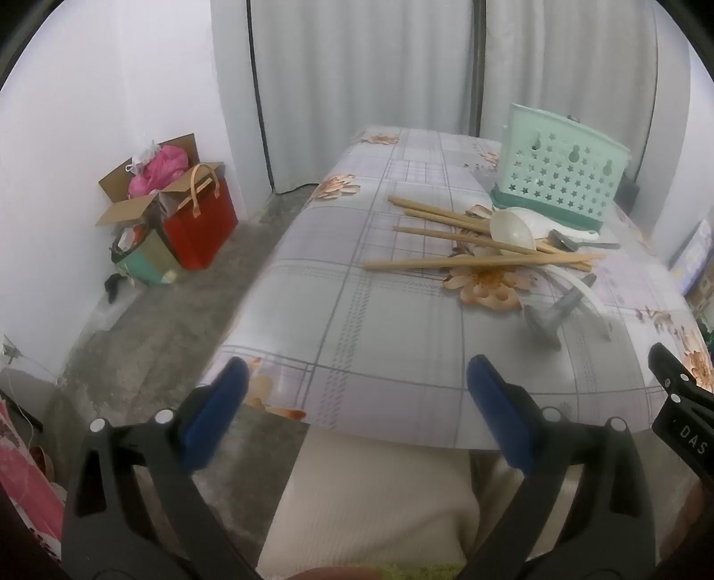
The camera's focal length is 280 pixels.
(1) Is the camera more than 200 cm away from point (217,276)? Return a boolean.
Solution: False
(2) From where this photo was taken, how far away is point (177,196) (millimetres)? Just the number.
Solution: 810
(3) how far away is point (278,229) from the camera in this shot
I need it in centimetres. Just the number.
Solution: 113.5
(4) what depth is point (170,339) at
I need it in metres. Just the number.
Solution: 0.747
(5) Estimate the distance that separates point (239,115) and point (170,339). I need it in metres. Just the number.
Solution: 0.936
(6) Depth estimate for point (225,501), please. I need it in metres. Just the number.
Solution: 0.421
